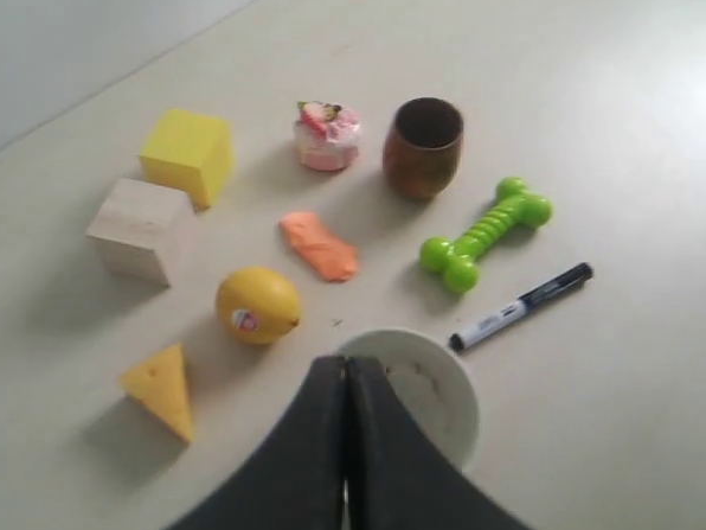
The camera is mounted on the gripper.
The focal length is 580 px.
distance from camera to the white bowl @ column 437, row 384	18 inches
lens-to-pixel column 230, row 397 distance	18 inches
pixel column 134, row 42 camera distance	25 inches
